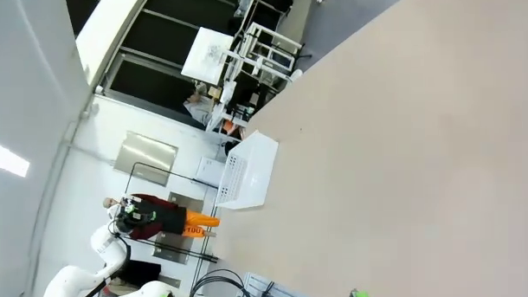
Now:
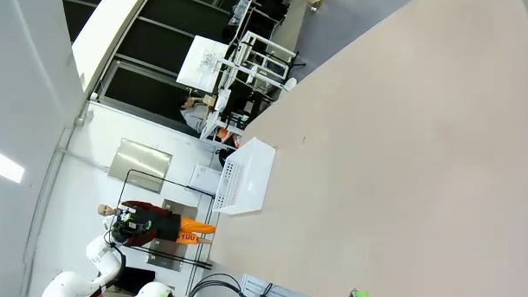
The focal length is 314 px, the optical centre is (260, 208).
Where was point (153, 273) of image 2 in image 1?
[159, 266]
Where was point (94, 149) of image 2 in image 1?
[100, 142]
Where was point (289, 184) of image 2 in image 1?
[291, 180]
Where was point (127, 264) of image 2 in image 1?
[132, 257]
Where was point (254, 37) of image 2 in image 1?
[260, 29]
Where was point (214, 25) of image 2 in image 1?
[219, 17]
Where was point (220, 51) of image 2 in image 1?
[225, 43]
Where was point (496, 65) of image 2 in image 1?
[507, 57]
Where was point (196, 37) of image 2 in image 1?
[201, 29]
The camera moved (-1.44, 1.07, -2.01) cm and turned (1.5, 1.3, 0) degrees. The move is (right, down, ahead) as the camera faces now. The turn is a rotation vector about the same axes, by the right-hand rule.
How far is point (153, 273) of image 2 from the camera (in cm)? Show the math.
In image 1: (159, 266)
Lens distortion: too large to triangulate
Estimated depth ≈ 409.2 cm
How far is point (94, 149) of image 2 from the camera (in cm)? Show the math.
In image 1: (100, 142)
Lens distortion: too large to triangulate
Estimated depth ≈ 390.7 cm
